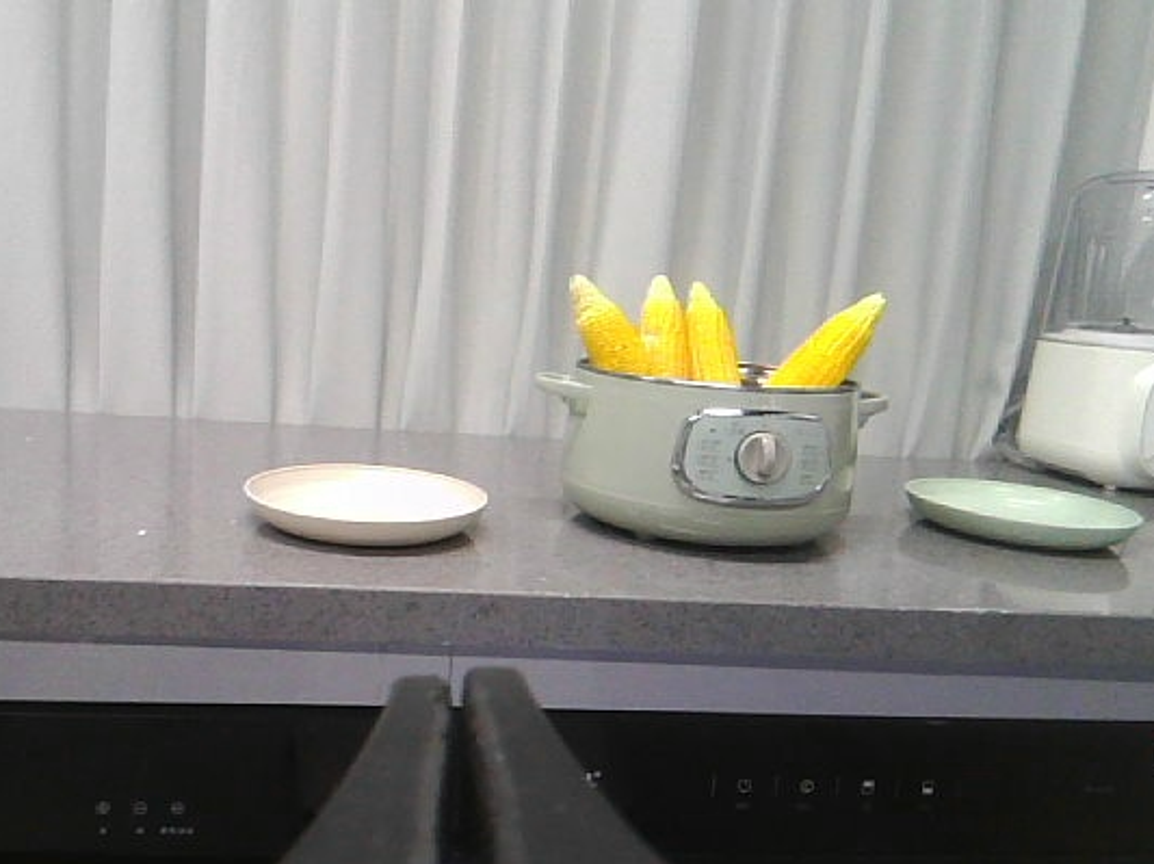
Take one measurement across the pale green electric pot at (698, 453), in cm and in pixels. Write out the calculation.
Physical size ≈ 22.9 cm
Edge pixels: (566, 450), (854, 458)
Size in pixels = √((854 - 566)² + (458 - 450)²) = 288 px
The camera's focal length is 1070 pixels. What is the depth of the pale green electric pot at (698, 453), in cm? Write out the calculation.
Depth = focal length × physical size / size in pixels = 1070 × 22.9 / 288 = 85.1 cm
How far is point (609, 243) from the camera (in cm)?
127.7
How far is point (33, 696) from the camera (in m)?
0.686
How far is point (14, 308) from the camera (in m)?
1.234
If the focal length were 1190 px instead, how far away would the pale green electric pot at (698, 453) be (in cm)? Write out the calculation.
Depth = focal length × physical size / size in pixels = 1190 × 22.9 / 288 = 94.6 cm
